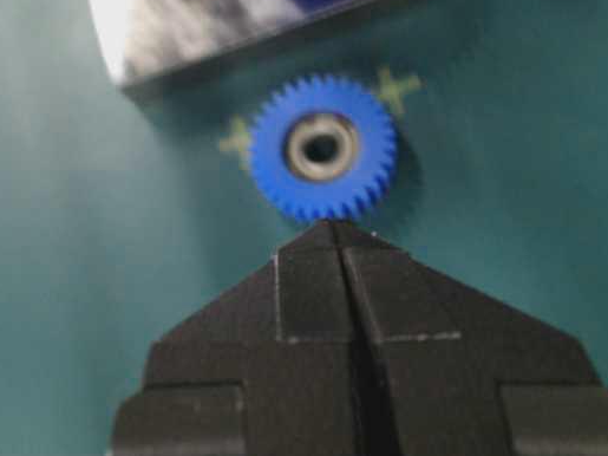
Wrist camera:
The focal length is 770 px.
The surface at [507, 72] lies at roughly 33.5 centimetres from the camera.
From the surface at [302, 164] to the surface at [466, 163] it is 7.0 centimetres.
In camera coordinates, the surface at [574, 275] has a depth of 31.1 centimetres.
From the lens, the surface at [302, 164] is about 32.7 centimetres away.
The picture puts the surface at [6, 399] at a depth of 34.2 centimetres.
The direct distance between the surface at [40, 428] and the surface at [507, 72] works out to 25.7 centimetres.
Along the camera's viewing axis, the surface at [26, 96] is 37.3 centimetres out.
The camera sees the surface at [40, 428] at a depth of 33.6 centimetres.
